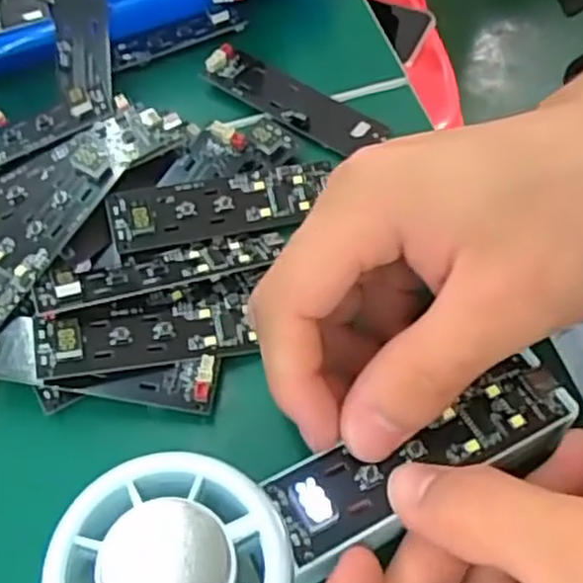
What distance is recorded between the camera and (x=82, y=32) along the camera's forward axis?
0.329 meters

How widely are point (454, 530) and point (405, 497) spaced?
0.065ft

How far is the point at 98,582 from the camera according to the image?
0.178 meters

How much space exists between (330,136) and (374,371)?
0.143 metres

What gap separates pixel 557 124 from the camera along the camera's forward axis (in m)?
0.217

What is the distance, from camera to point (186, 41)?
0.358 metres

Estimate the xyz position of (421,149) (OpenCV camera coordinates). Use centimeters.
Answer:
(3.5, -3.9, 20.5)

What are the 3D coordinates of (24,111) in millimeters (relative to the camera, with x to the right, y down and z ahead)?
(-124, -84, 343)

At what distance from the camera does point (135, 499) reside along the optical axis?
7.44 inches

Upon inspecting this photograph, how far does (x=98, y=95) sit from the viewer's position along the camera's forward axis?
0.321 metres

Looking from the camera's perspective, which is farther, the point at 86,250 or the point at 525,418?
the point at 86,250

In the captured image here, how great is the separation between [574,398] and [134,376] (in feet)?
0.461

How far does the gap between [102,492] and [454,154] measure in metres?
0.127

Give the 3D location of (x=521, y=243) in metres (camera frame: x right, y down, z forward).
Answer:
(0.059, -0.012, 0.196)

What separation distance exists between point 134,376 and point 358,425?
89mm

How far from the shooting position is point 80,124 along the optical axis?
0.314 m

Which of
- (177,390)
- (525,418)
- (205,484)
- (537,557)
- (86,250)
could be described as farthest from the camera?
(86,250)

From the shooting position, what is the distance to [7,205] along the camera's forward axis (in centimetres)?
28.6

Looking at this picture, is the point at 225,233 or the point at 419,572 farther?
the point at 225,233

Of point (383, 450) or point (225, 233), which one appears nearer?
point (383, 450)

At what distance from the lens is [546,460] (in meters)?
0.216

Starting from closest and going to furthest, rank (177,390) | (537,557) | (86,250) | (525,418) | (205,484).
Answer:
(537,557)
(205,484)
(525,418)
(177,390)
(86,250)
